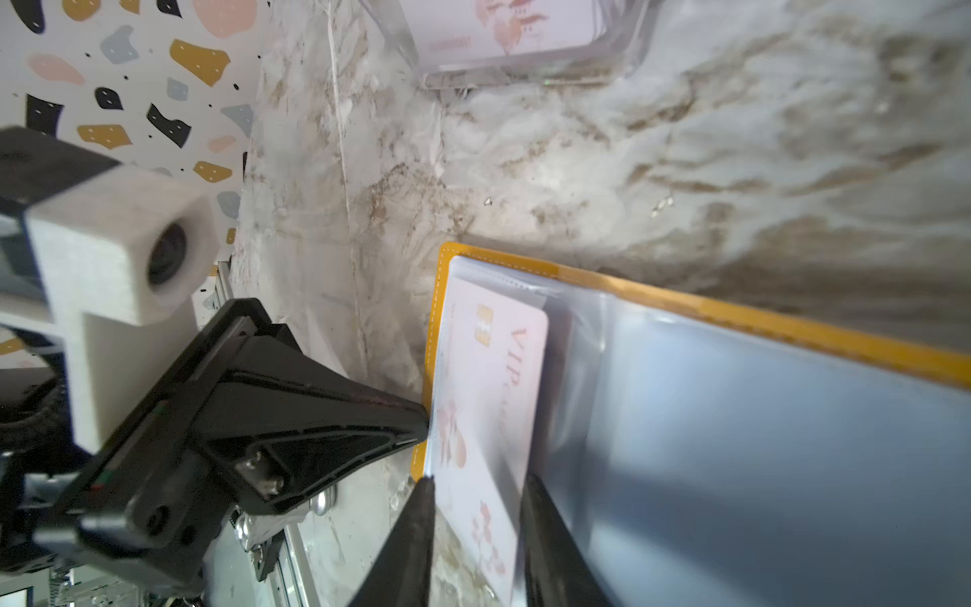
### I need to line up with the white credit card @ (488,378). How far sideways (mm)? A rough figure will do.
right by 5 millimeters

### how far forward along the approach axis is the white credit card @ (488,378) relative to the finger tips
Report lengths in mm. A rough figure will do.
approximately 26 millimeters

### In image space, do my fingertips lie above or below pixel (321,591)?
above

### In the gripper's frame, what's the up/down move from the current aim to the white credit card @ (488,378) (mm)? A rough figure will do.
up by 16 millimeters

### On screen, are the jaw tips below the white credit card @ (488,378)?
yes

